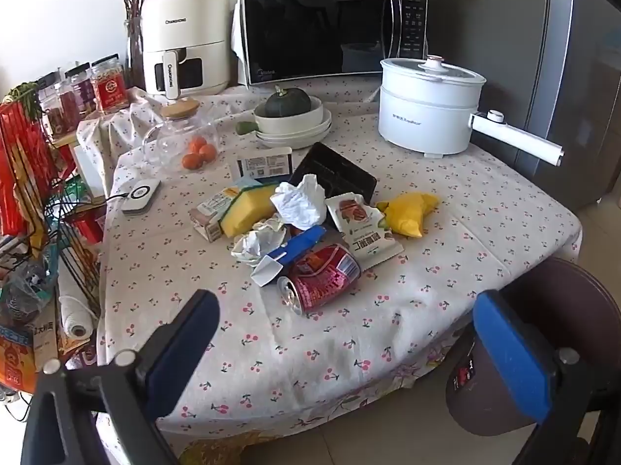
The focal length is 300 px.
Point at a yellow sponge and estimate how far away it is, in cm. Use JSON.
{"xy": [253, 206], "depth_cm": 34.7}
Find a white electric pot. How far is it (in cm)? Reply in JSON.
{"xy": [428, 99], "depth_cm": 54.1}
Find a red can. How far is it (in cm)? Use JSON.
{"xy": [329, 270], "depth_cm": 33.2}
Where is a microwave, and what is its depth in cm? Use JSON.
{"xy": [308, 24], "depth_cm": 58.3}
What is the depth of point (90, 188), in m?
0.630
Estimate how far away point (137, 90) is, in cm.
62.7
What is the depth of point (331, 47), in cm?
63.8
